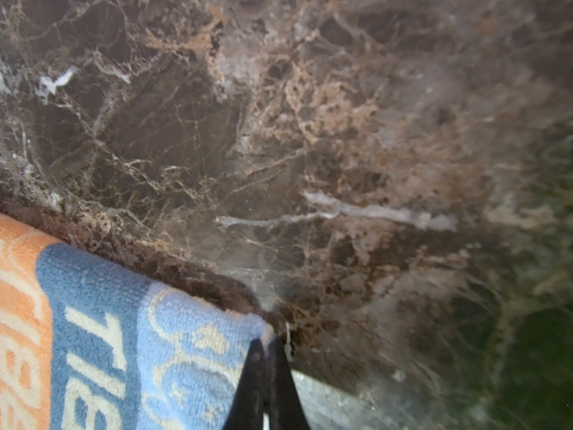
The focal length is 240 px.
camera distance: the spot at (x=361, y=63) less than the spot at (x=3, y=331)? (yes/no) yes
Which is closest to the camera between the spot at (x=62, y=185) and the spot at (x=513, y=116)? spot at (x=513, y=116)
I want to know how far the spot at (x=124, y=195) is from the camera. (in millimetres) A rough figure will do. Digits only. 108
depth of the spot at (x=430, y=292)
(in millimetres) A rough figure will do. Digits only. 82
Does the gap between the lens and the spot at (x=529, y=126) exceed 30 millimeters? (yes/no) yes
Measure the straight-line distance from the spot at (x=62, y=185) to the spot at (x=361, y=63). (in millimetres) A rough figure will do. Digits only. 152
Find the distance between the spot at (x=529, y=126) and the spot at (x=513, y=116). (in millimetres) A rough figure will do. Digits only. 4
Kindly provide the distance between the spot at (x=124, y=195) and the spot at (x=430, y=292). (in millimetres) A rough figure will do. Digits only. 131
